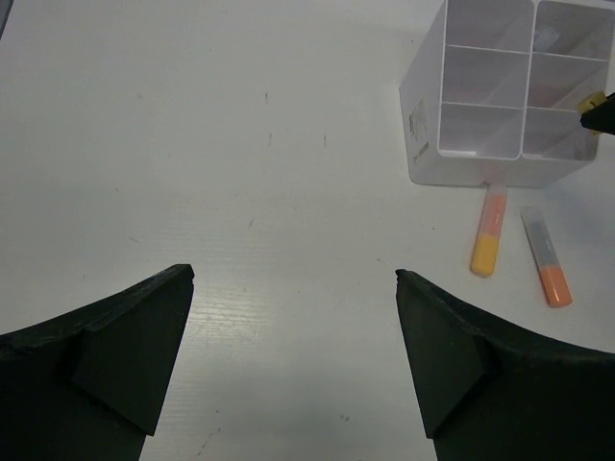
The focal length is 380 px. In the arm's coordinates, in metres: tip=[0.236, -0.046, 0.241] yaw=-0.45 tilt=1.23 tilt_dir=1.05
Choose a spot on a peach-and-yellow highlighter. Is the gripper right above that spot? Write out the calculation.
Peach-and-yellow highlighter: pixel (490, 230)
Going straight down, the gripper lands at: (259, 329)
Gap right in the picture ~ 0.251 m
Gap up in the picture ~ 0.112 m
Picture right, in the arm's axes = (cos(yaw), sin(yaw)) = (cos(-0.45), sin(-0.45)) = (0.900, -0.435)
Picture up, in the arm's axes = (-sin(yaw), cos(yaw)) = (0.435, 0.900)
Move = gap right * picture right + gap up * picture up = 0.251 * (0.900, -0.435) + 0.112 * (0.435, 0.900) = (0.275, -0.008) m
Goal = tip + move = (0.236, -0.046) + (0.275, -0.008) = (0.511, -0.054) m
Distance to move = sqrt(0.275**2 + (-0.008)**2) = 0.275 m
Lined up (within 0.02 m)? 0.275 >= 0.02, so no
